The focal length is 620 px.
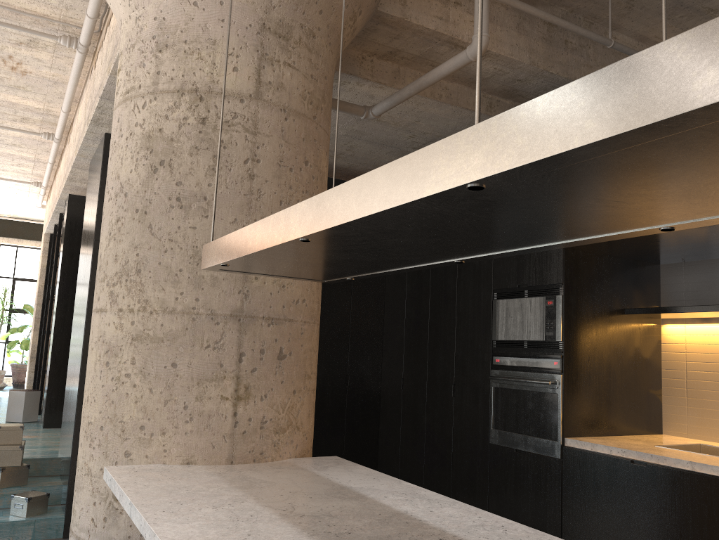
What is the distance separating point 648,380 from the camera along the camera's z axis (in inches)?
174

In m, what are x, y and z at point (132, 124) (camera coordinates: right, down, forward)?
(-1.01, -0.64, 2.76)

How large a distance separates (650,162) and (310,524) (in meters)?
1.33

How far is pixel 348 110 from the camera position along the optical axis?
13.0 ft

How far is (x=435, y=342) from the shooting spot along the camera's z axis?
17.1 ft

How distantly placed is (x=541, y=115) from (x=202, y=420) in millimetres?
2047

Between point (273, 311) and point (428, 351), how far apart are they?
9.18ft

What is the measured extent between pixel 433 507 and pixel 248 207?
142 centimetres

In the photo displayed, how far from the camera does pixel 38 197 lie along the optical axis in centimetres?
972

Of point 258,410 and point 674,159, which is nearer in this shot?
point 674,159

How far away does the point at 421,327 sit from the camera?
5.40 m

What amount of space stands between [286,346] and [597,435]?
2450 millimetres

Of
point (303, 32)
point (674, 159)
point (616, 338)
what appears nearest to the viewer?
point (674, 159)

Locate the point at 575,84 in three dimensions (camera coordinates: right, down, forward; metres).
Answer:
(0.28, -0.24, 0.80)

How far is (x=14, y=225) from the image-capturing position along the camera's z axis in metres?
11.9

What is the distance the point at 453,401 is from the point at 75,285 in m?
4.48

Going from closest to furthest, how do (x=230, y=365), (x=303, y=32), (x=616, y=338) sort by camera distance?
(x=230, y=365), (x=303, y=32), (x=616, y=338)

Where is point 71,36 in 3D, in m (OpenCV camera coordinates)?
(-2.15, -1.75, 4.66)

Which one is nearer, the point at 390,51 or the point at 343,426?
the point at 390,51

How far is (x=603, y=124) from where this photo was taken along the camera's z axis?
0.76m

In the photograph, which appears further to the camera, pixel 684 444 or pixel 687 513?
pixel 684 444

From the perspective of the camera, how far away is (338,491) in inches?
84.7

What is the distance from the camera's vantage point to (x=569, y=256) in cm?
412
